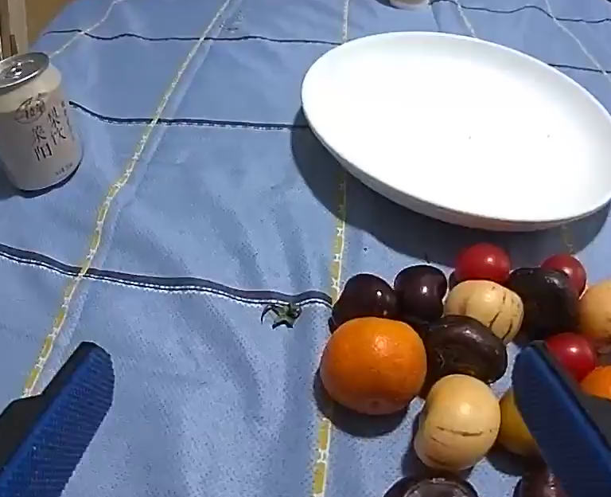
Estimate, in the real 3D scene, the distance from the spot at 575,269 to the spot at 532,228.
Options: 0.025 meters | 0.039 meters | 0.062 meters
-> 0.039 meters
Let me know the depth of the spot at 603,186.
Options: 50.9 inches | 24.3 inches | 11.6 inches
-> 11.6 inches
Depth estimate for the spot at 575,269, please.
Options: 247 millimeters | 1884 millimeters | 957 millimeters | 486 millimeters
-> 247 millimeters
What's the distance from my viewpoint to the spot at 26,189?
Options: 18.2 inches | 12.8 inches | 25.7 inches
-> 12.8 inches
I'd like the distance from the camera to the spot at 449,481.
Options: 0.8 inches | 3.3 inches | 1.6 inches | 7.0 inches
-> 7.0 inches
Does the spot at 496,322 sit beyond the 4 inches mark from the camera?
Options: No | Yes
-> Yes
